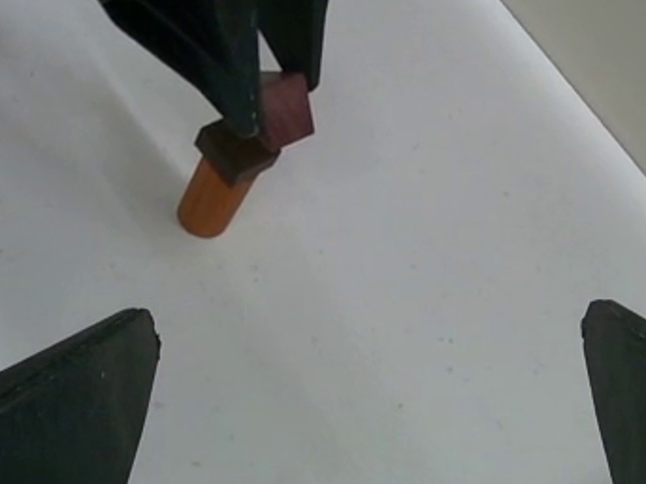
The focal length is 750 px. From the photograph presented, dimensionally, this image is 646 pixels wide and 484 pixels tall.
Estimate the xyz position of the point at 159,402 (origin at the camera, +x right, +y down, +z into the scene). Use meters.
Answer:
(-0.076, 0.075, 0.360)

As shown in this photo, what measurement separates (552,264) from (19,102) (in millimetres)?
350

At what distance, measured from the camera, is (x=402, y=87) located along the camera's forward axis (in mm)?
542

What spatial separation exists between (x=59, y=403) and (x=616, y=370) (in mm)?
89

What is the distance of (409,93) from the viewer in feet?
1.774

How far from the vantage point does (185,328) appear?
1.260 ft

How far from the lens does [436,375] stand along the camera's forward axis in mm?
429

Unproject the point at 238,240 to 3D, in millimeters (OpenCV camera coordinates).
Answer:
(-46, -1, 422)

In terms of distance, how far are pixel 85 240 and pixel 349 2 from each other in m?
0.288

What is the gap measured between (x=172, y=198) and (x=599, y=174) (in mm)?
352

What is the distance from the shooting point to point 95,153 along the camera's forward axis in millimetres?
413

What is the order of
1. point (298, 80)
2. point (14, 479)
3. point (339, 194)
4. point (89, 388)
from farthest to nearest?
point (339, 194) → point (298, 80) → point (89, 388) → point (14, 479)

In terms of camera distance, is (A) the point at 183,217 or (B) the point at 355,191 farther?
(B) the point at 355,191

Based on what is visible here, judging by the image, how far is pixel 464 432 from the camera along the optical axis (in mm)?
417

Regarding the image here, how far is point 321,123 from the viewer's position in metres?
0.491

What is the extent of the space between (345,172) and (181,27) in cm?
20.5

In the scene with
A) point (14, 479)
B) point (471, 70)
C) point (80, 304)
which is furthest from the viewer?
point (471, 70)

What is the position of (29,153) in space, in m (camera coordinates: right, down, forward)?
(-0.150, -0.046, 0.397)

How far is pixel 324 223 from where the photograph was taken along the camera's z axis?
451mm

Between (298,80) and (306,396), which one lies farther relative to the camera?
(306,396)

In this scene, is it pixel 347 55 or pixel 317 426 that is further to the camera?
pixel 347 55

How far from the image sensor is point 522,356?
1.516ft

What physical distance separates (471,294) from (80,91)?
0.859 feet
